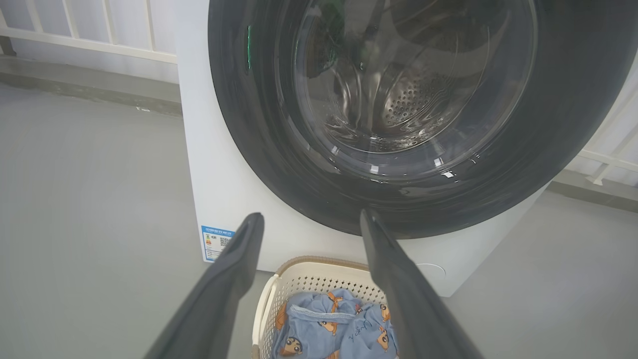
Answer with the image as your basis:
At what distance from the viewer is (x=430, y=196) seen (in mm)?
372

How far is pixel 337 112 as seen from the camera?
0.365 meters

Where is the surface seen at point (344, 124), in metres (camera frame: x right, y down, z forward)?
(0.039, -0.073, 0.375)

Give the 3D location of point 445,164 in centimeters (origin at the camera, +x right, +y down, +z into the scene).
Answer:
(19.4, -1.1, 37.3)

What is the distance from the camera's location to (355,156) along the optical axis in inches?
15.22

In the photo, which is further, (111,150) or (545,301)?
(111,150)

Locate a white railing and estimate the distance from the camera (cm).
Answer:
(75,34), 97.7 cm

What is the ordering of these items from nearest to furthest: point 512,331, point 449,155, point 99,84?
point 449,155, point 512,331, point 99,84

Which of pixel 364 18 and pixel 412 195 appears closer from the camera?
pixel 364 18

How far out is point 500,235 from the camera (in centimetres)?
44.6

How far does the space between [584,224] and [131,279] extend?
1.576 metres

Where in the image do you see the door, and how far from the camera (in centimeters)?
(249, 124), 31.7 centimeters

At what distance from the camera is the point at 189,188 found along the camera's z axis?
0.734 meters

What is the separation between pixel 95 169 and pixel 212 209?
594 mm

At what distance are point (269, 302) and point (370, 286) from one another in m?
0.195

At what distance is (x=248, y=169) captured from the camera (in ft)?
1.260

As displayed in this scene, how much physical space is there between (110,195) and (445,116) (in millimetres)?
836

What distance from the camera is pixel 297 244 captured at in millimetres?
481

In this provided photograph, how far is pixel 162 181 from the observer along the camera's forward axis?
0.750 m
